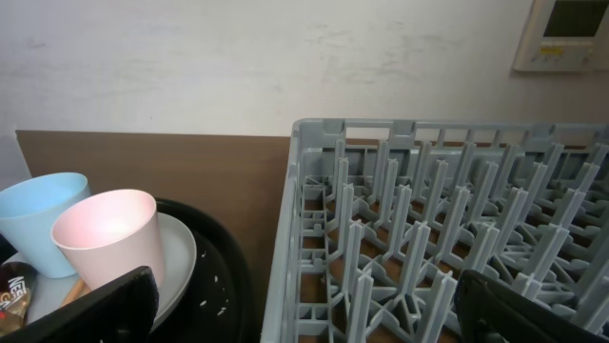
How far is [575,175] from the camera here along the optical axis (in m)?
0.436

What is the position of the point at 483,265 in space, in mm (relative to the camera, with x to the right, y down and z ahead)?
(170, 88, 286)

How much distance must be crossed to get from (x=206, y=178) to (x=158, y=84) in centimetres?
24.7

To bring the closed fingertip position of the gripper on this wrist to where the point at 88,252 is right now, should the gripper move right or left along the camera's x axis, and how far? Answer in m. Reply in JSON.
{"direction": "left", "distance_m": 0.155}

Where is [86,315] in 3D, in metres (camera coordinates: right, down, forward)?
(-0.046, 0.031, 0.066)

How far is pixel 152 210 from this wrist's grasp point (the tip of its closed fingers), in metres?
0.211

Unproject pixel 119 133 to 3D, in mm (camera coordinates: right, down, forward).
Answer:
(-382, -77, 643)

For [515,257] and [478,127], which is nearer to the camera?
[515,257]

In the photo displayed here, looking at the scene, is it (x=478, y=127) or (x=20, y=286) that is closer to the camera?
(x=20, y=286)

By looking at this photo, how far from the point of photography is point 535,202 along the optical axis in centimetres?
40.6

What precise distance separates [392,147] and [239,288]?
0.276 meters

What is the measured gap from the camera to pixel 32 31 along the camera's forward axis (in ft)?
1.854

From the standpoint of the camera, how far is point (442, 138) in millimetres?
425

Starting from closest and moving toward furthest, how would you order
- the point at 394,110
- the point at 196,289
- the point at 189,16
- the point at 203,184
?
the point at 196,289 → the point at 203,184 → the point at 189,16 → the point at 394,110

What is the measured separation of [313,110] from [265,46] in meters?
0.147

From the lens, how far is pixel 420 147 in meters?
0.417

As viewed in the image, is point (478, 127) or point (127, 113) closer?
point (478, 127)

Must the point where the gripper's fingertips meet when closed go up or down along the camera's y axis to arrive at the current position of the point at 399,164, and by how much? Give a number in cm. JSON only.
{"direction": "up", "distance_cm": 4.4}

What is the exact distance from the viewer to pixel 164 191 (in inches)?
17.93

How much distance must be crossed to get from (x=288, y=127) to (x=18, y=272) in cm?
45.2

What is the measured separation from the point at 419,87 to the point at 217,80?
14.98 inches

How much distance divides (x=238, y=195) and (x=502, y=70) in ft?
1.694

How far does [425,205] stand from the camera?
373 millimetres

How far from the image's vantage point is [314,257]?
316mm

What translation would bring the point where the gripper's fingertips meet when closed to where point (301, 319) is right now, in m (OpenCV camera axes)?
(0.000, 0.087, 0.157)

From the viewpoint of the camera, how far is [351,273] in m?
0.263

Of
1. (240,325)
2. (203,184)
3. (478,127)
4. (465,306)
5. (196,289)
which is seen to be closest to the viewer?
(465,306)
